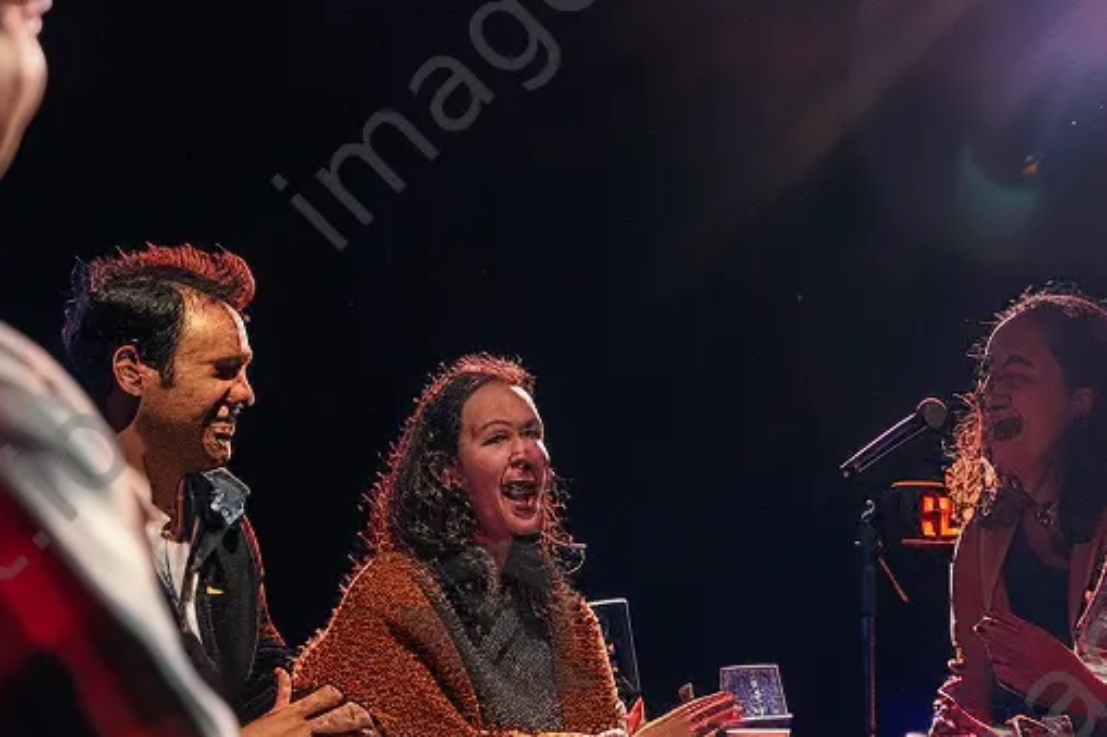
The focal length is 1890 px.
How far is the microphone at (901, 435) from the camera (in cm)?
435.2
